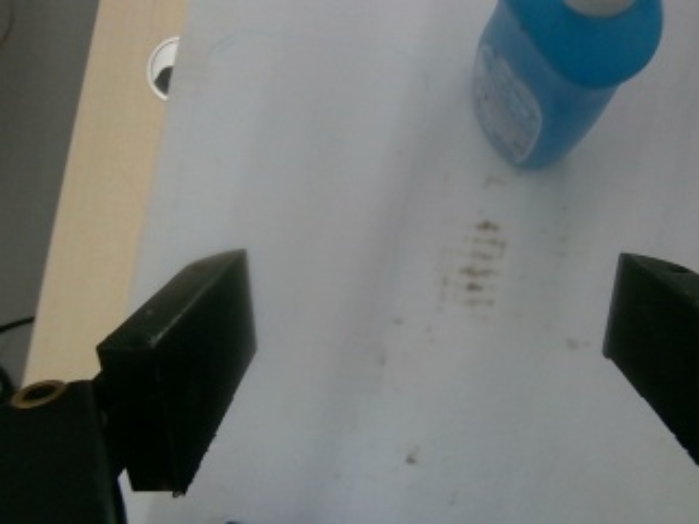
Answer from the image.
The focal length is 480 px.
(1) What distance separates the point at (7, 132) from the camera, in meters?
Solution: 1.234 m
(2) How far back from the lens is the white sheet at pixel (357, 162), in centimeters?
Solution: 35.9 cm
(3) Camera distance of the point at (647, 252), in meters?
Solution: 0.320 m
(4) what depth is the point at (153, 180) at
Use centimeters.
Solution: 38.9 cm
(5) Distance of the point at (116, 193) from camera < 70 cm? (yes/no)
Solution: Yes
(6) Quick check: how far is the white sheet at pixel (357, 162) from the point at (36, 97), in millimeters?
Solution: 1209 mm
